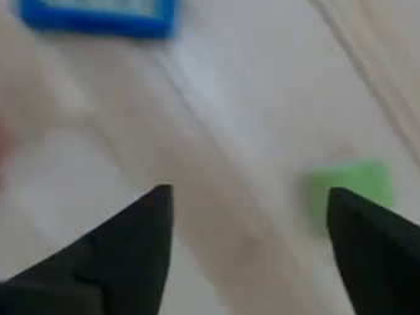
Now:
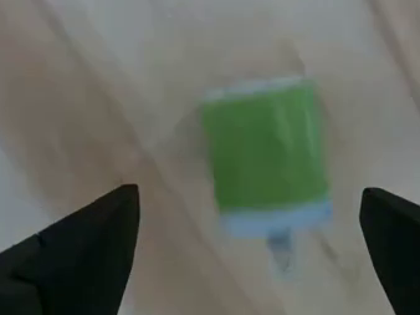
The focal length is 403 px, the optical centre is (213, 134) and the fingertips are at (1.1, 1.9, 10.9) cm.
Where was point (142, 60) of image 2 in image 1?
[263, 156]
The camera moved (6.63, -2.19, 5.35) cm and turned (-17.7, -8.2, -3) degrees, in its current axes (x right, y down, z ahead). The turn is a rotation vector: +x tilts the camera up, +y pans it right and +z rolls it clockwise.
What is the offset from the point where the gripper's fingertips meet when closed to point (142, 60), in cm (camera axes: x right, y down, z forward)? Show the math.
Same point in image 1: (263, 156)
Lens distortion: small
Without the rotation = (263, 156) rotated by (17.7, 8.2, 3) degrees = (328, 32)
Shift in x = 328 - 142 = 186 px
Pixels from centre = 328 - 213 = 115 px
Depth = (focal length * move right - pixels from centre * move ahead) / shift = (403 * 6.63 - 115 * 5.35) / 186 = (2671.89 - 615.25) / 186 = 2056.64 / 186 = 11.1 cm
Right of the camera = (x - centre x) * depth / focal length = (142 - 213) * 11.1 / 403 = -2.0 cm
Down from the camera = (y - centre y) * depth / focal length = (60 - 134) * 11.1 / 403 = -2.0 cm
Offset = (right, down, depth) - fingertips = (-2.0, -2.0, 11.1) - (1.1, 1.9, 10.9) = (-3.1, -3.9, 0.2) cm
Between the fingers? no
